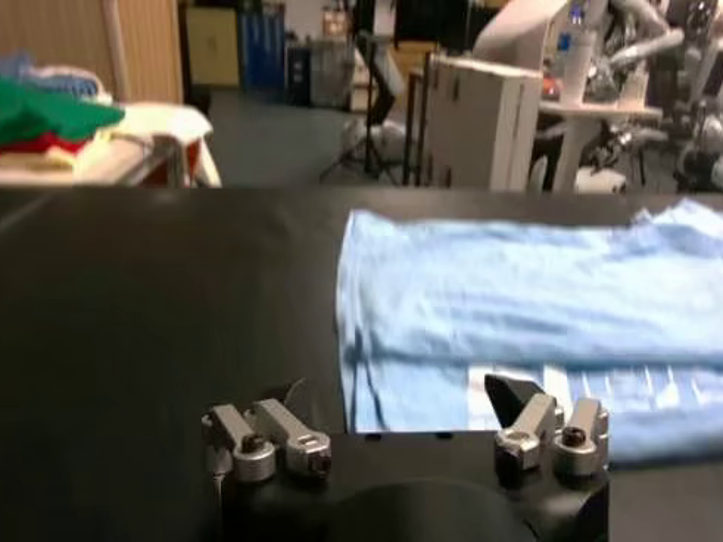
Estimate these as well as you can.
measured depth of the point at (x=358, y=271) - 0.40 m
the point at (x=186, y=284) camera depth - 0.38 m
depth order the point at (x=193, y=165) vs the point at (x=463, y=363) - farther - the point at (x=193, y=165)
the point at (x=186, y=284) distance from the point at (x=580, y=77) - 1.37 m
